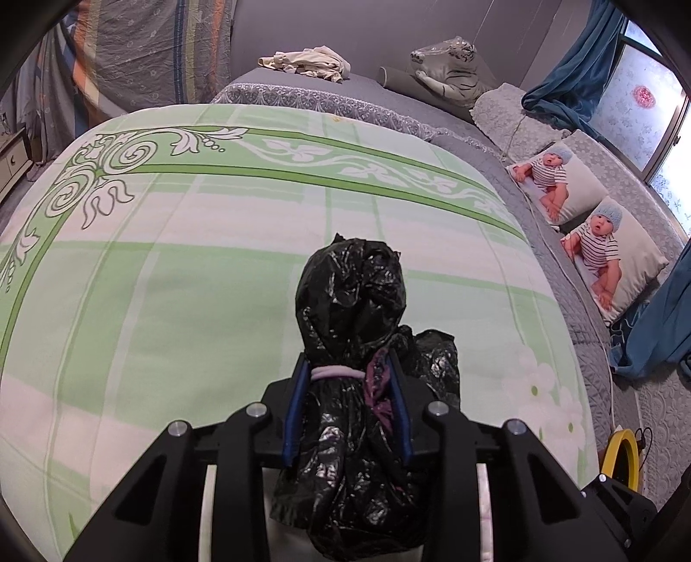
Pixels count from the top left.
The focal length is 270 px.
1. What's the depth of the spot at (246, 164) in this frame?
22.4 cm.
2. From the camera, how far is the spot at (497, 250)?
25.4 cm.
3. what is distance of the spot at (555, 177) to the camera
77.4 cm.
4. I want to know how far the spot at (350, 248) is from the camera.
11.7 cm.
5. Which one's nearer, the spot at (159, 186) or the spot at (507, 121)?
The spot at (159, 186).
